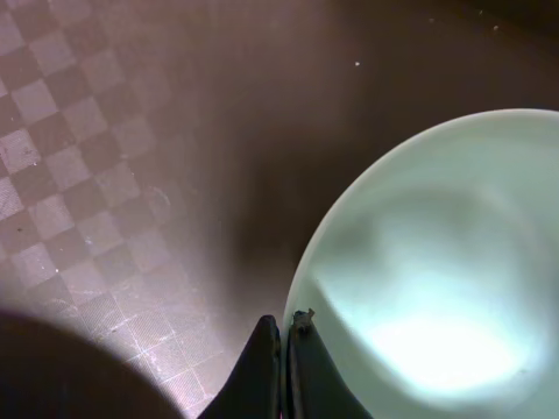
Now find how far the point at [61, 171] is from the mint-green bowl near [454, 268]. Report lengths in mm. Just the number. 143
Now find how far the point at [62, 25] is from the point at [542, 98]. Report lengths in mm. Just the number. 179
Now find how far the point at [167, 172] is from the point at [339, 72]. Report lengths in mm. Just the number. 72
Now find how far the point at [246, 150] is from the point at [394, 26]. Report lengths in mm. Just the number. 72
How far away from the viewer does the point at [394, 26] sit? Report lengths in mm. Just the number. 139
the depth at the point at [167, 172]? Report lengths in mm. Just the number. 134
Is the mint-green bowl near [454, 268] out past 90 millimetres from the camera? Yes.
